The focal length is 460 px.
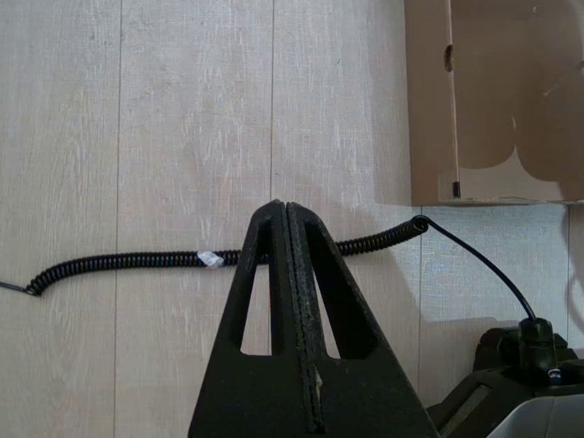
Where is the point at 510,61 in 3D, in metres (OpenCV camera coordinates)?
(0.297, -0.216, 0.676)

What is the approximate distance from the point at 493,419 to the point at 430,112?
35.2 cm

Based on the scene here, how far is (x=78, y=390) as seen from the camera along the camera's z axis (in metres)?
0.583

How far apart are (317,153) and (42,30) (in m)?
0.410

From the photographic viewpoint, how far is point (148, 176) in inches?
24.09

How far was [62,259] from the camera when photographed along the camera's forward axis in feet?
1.936

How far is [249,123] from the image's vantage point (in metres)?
0.634

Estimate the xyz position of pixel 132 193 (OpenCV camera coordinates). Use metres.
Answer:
(-0.219, -0.035, 0.608)

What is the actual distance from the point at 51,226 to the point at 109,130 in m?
0.151

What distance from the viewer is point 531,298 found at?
0.670m

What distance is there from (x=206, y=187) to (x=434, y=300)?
1.144 feet

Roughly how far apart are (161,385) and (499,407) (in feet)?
1.330

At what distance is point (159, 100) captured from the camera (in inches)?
24.38

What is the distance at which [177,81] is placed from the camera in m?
0.624

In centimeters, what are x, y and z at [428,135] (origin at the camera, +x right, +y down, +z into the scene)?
(16.3, -10.1, 58.9)

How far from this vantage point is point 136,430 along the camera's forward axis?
1.935 ft

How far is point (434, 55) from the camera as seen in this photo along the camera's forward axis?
572 mm

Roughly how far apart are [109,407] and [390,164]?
1.664 ft
